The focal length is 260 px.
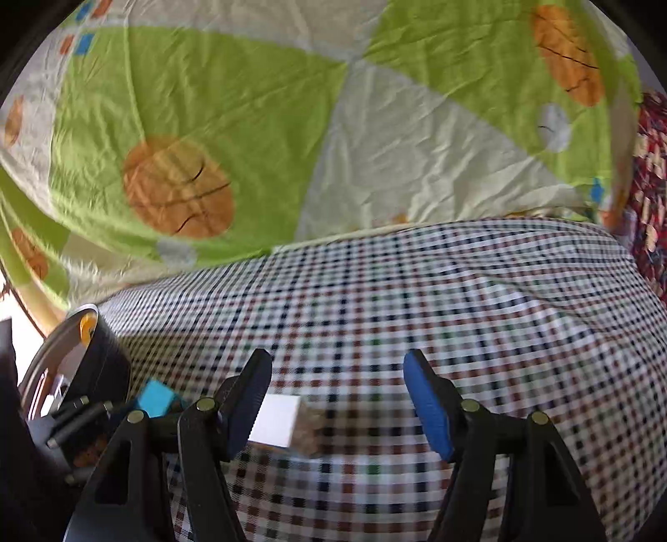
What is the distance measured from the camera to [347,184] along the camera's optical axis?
10.65 inches

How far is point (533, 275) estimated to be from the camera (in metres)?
0.197

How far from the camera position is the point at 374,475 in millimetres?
115

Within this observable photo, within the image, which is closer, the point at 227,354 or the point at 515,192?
the point at 227,354

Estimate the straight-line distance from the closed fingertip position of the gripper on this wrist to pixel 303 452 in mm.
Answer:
61

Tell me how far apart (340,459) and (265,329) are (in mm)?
137

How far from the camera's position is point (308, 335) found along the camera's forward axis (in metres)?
0.212

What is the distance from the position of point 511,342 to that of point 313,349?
6.20 inches

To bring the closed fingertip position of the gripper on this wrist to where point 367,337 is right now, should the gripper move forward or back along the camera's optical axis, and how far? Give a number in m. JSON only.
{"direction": "forward", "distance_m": 0.069}

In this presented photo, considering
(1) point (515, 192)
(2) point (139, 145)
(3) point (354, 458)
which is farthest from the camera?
(1) point (515, 192)

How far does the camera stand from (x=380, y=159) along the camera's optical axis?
24.8 cm

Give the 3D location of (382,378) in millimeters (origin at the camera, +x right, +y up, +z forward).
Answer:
(31, -63, 166)

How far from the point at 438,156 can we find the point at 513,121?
0.113 metres

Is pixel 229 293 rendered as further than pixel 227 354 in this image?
Yes

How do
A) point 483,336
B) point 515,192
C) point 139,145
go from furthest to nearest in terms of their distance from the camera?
point 515,192, point 139,145, point 483,336

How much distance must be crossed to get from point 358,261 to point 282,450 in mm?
206

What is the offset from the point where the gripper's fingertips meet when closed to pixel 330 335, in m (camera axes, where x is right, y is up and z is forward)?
(-0.006, -0.003, 0.079)

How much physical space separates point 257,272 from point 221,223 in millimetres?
78

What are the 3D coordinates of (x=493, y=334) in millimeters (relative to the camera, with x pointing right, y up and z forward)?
(121, -37, 170)

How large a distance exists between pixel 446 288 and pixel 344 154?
171mm

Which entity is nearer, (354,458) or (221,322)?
(354,458)

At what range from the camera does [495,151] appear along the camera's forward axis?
0.224 m

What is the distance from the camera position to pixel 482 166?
238mm

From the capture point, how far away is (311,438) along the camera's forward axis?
130mm

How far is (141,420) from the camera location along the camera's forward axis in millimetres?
58

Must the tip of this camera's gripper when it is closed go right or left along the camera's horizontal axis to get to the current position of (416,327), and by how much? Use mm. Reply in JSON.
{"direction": "right", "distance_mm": 62}

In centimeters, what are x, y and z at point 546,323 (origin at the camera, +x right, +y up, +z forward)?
(17.4, -3.0, 15.8)
